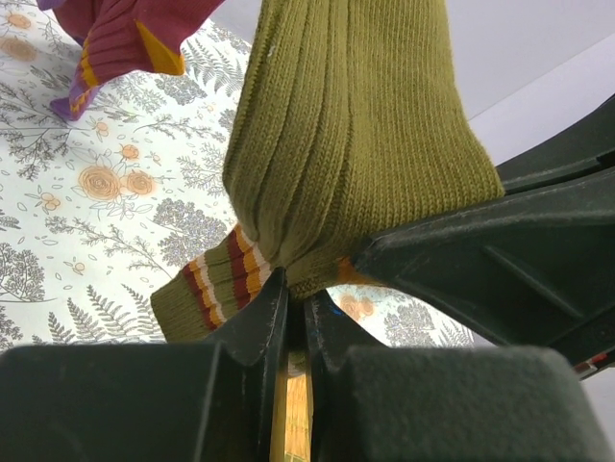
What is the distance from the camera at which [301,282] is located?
0.12 meters

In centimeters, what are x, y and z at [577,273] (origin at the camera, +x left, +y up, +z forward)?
(-8.8, -1.2, 11.8)

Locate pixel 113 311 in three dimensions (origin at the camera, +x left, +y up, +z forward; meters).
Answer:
(0.170, -0.070, 0.342)

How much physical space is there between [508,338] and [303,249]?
0.256ft

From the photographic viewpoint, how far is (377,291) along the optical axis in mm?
617

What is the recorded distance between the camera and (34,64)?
385 millimetres

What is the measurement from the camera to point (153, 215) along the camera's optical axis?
407mm

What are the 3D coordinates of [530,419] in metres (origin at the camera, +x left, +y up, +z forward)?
(-0.018, -0.015, 0.030)

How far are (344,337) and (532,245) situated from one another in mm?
68

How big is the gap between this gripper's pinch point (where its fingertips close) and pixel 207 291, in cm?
6.0

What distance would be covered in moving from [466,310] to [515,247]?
1.01 inches

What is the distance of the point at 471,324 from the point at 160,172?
0.39m

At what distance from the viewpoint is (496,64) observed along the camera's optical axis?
31.13 inches

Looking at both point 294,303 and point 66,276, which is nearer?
point 294,303

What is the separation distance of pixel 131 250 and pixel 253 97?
1.029 ft

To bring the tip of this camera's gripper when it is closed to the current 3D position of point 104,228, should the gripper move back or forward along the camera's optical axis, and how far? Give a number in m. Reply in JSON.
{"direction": "forward", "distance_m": 0.217}

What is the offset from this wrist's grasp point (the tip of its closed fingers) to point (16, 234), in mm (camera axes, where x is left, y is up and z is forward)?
(239, 18, 166)

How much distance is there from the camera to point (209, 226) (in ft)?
1.47

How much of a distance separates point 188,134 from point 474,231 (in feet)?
1.48

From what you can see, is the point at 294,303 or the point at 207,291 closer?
the point at 294,303

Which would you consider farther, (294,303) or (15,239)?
(15,239)

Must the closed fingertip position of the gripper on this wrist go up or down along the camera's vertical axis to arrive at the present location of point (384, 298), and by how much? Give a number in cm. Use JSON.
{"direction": "down", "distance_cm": 8.8}

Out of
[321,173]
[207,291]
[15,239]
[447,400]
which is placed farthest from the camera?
[15,239]

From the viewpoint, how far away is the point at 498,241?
10.6 centimetres

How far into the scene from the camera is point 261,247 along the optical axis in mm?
130

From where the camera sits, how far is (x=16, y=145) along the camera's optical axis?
0.34 metres

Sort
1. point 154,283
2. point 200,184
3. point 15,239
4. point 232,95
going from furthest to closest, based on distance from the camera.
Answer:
point 232,95 > point 200,184 > point 154,283 > point 15,239
